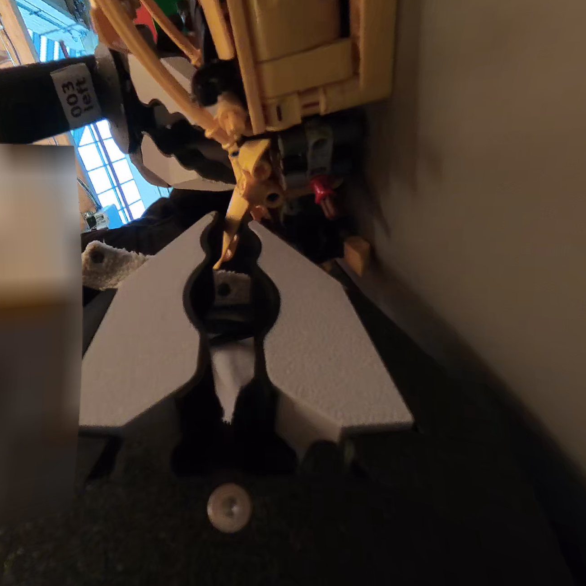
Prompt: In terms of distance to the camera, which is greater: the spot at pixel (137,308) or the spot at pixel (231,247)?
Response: Between the spot at pixel (137,308) and the spot at pixel (231,247), the object deeper in the scene is the spot at pixel (231,247).

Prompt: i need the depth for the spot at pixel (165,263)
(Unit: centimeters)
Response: The distance from the camera to the spot at pixel (165,263) is 10.0 centimeters.

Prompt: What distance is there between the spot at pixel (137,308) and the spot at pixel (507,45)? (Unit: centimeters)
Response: The distance from the spot at pixel (137,308) to the spot at pixel (507,45) is 8.5 centimeters.

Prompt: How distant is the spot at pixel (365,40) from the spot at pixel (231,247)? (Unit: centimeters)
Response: The actual distance between the spot at pixel (231,247) and the spot at pixel (365,40) is close to 7.8 centimeters.

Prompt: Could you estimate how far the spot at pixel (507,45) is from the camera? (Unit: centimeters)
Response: The z-distance from the camera to the spot at pixel (507,45) is 5.5 centimeters.

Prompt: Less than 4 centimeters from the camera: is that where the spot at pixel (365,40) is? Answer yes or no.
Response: No.

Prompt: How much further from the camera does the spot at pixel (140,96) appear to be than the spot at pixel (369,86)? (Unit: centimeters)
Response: Taking the spot at pixel (369,86) as the reference, the spot at pixel (140,96) is farther away by 10.9 centimeters.

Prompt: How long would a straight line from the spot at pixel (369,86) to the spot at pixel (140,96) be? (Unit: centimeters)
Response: Measured in 3D, the distance from the spot at pixel (369,86) to the spot at pixel (140,96) is 17.0 centimeters.

